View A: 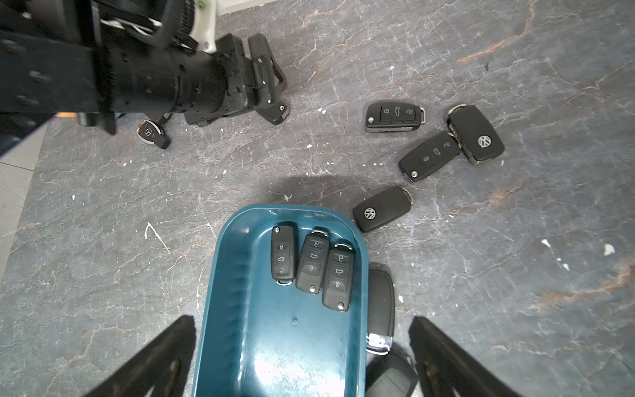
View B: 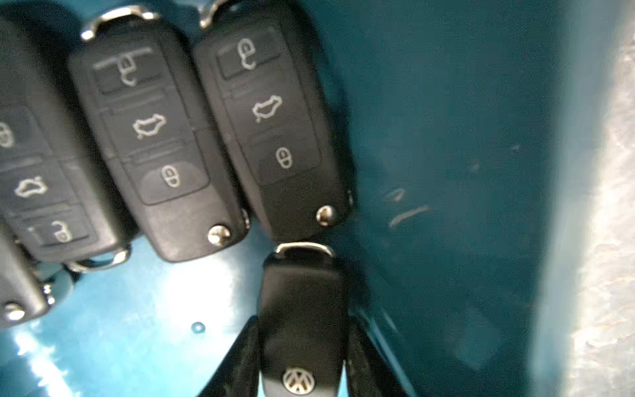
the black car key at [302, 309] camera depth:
3.2 inches.
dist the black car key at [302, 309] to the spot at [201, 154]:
2.3 inches.
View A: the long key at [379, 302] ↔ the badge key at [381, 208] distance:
3.8 inches.
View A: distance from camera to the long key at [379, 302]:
9.4 inches.
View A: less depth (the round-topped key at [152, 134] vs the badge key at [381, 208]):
The badge key.
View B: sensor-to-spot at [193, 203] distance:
2.6 inches.
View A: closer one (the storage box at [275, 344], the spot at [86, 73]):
The spot at [86, 73].
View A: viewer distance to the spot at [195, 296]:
12.5 inches.
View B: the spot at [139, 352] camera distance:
3.9 inches.
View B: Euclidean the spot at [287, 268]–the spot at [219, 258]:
1.2 inches.
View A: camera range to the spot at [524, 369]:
8.3 inches.
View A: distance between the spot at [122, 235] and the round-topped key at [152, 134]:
6.6 inches.
